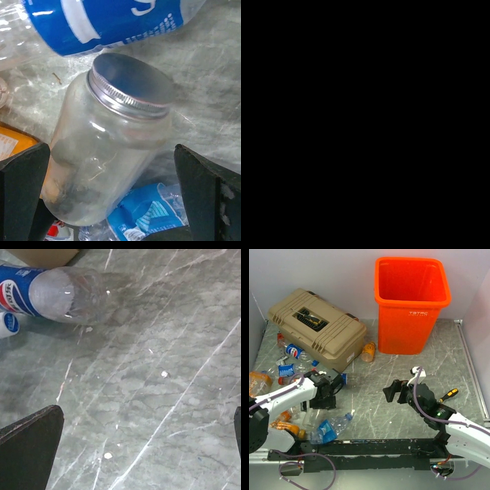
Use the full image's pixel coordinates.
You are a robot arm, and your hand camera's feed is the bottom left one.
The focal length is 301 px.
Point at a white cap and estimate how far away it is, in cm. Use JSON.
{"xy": [2, 325], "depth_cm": 35.9}
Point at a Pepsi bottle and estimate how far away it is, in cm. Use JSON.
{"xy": [48, 290], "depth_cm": 29.8}
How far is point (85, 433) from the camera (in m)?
0.304
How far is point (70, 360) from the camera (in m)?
0.339
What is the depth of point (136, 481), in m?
0.269
